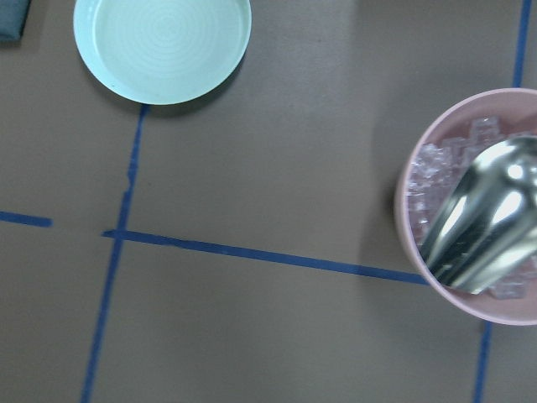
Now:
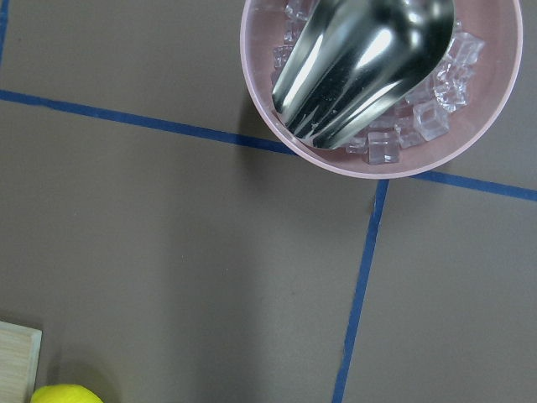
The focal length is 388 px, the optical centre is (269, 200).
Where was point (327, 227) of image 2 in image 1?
[443, 348]
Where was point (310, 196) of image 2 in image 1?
[425, 320]
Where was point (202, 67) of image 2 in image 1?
[321, 206]
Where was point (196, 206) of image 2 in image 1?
[321, 334]
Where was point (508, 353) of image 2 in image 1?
out of view
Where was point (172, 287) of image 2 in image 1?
out of view
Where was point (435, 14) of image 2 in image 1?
out of view
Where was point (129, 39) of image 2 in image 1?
[254, 182]
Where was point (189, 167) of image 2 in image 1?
[313, 297]
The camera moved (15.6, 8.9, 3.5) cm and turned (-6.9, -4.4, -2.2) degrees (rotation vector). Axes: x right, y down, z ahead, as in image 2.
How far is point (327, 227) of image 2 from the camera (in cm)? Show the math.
In image 1: (443, 348)
Lens distortion: small
Corrected for the turn = (443, 348) rotated by (6.9, 4.4, 2.2) degrees = (467, 308)
Parallax in x = 467 - 327 = 140 px
Pixels from centre = 467 - 269 = 198 px
Depth = (focal length * move right - pixels from centre * move ahead) / parallax = (388 * 15.6 - 198 * 3.5) / 140 = (6052.8 - 693) / 140 = 5359.8 / 140 = 38.3 cm
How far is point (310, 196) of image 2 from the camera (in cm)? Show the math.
In image 1: (425, 320)
Lens distortion: small
Corrected for the turn = (425, 320) rotated by (6.9, 4.4, 2.2) degrees = (451, 280)
Parallax in x = 451 - 310 = 141 px
Pixels from centre = 451 - 269 = 182 px
Depth = (focal length * move right - pixels from centre * move ahead) / parallax = (388 * 15.6 - 182 * 3.5) / 141 = (6052.8 - 637) / 141 = 5415.8 / 141 = 38.4 cm
